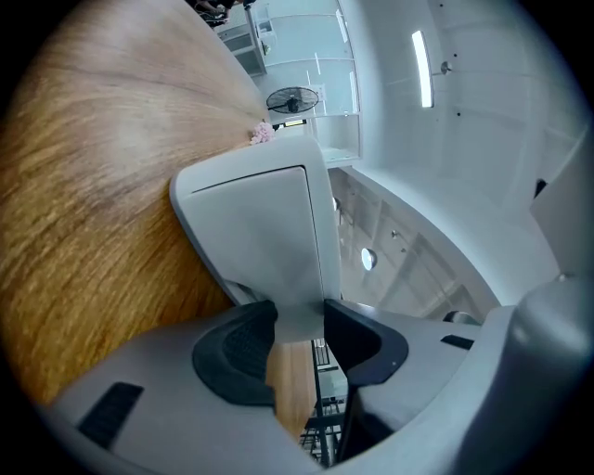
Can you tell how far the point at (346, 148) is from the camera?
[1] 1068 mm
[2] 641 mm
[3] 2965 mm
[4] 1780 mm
3
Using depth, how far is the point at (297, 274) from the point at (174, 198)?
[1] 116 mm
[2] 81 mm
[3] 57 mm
2
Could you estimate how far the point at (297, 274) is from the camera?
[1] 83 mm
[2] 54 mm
1
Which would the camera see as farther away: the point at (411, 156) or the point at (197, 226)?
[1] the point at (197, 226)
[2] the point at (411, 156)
2
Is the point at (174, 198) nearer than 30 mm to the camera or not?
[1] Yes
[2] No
2
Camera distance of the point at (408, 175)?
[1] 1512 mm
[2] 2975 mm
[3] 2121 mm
3
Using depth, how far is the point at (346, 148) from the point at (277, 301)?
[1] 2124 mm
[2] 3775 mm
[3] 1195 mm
2
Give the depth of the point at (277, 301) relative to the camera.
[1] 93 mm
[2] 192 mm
1
